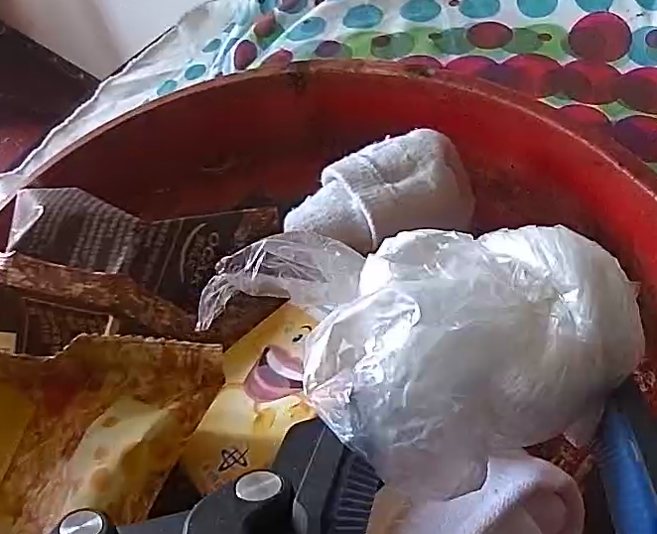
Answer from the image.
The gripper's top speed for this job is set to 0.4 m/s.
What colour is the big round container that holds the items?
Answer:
The big round container is red.
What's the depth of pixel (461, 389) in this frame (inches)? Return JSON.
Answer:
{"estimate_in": 3.6}
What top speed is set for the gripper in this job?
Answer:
The gripper's top speed is set to 0.4 m/s.
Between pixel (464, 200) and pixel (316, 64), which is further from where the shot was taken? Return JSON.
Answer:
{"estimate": "pixel (316, 64)"}
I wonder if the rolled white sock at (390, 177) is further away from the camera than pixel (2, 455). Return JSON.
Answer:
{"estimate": true}
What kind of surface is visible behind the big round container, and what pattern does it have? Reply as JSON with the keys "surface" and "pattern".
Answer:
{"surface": "cloth", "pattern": "dots"}
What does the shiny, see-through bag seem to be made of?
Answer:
The see-through bag seems to be made of thin plastic.
